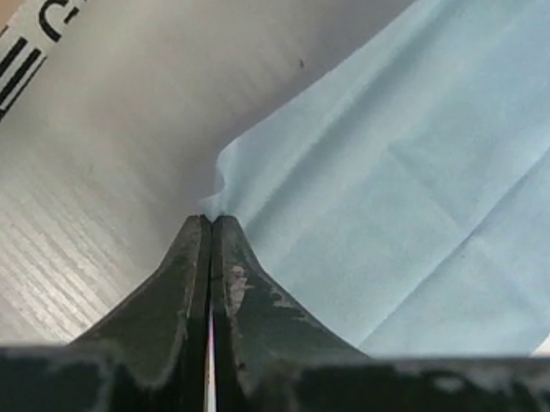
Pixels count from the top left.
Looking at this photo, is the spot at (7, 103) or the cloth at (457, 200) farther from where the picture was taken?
cloth at (457, 200)

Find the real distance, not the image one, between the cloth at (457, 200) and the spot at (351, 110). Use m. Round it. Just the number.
0.04

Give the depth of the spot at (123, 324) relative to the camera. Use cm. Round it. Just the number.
9

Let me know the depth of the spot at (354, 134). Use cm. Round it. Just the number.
18

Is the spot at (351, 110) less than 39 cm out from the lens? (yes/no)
yes

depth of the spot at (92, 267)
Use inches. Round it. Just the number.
7

